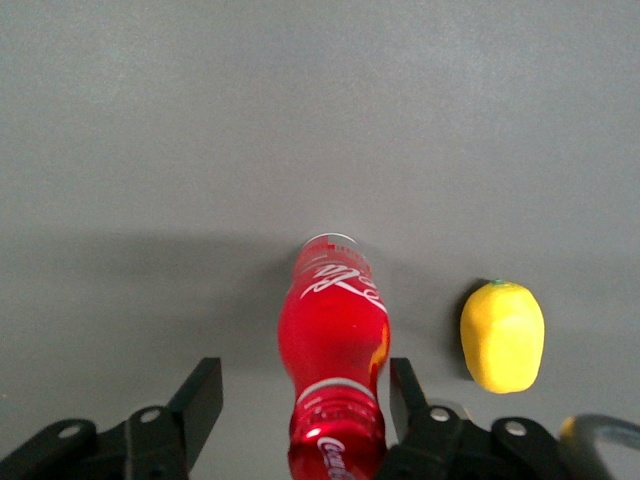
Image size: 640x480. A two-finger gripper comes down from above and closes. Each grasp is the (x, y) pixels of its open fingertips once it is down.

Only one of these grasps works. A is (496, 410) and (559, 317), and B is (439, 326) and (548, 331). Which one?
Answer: B

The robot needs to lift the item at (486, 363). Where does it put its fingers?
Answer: [[442, 329], [544, 333]]

